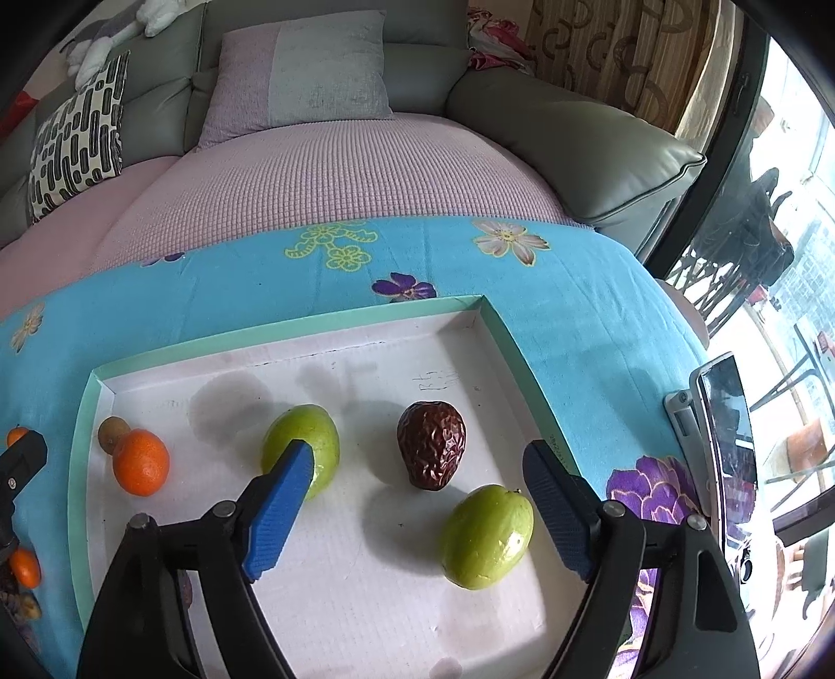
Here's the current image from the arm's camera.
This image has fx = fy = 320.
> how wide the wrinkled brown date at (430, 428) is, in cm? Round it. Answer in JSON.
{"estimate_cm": 3}
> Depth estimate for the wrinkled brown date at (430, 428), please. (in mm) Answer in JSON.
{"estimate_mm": 146}
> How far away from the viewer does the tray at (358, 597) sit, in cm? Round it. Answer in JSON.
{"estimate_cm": 12}
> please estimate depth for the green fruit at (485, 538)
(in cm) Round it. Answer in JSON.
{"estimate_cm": 11}
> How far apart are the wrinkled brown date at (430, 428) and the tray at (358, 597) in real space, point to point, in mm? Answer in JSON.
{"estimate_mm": 93}
